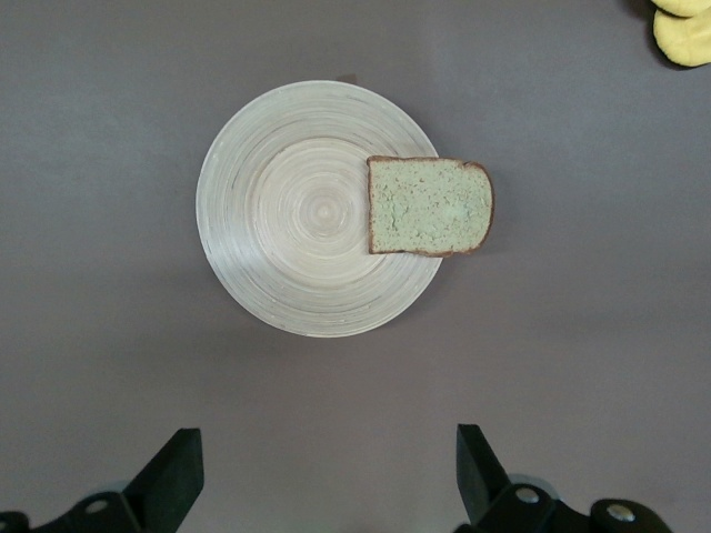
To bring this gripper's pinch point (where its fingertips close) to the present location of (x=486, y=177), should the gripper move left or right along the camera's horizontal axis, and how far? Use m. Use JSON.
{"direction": "right", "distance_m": 0.145}

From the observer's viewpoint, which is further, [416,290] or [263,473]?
[263,473]

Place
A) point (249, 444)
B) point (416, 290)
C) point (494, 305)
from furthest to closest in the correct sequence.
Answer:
point (249, 444) > point (494, 305) > point (416, 290)

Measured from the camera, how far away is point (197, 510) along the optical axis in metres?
0.634

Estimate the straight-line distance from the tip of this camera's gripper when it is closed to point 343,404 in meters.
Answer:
0.447

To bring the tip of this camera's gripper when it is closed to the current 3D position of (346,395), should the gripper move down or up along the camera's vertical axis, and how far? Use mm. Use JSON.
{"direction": "down", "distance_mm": 109}

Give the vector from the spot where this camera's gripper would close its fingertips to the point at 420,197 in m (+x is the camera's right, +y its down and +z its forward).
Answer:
(0.080, -0.146, 0.322)

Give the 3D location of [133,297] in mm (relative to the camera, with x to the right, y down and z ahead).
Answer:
(-302, 35, 575)

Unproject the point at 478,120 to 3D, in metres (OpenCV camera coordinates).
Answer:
(0.143, -0.181, 0.515)

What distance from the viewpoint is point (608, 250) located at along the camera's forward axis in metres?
0.536

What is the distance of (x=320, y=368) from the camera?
23.08 inches

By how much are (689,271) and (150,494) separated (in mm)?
636

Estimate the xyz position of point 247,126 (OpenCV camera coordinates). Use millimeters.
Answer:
(-130, -169, 499)

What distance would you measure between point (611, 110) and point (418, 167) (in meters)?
0.245

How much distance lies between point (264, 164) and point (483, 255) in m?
0.295

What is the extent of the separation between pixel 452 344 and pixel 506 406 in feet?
0.381

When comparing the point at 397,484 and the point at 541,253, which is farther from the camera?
the point at 397,484

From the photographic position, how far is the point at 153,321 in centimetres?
58.1

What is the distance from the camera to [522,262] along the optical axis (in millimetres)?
546

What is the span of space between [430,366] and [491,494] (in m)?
0.475

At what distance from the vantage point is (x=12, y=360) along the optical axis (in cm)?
59.8

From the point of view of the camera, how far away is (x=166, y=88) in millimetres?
521

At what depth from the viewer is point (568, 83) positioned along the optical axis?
1.642 feet

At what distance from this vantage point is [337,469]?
612 millimetres

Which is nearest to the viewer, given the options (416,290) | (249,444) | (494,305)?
(416,290)

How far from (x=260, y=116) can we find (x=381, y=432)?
442 mm

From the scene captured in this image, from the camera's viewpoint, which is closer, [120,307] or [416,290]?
[416,290]
